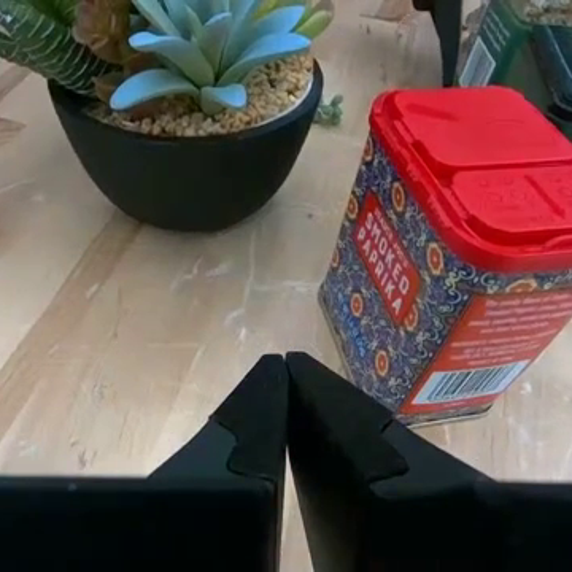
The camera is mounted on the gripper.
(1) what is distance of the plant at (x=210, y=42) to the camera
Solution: roughly 0.137m
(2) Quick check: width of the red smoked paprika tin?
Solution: roughly 0.087m
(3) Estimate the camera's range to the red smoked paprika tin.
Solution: roughly 0.105m
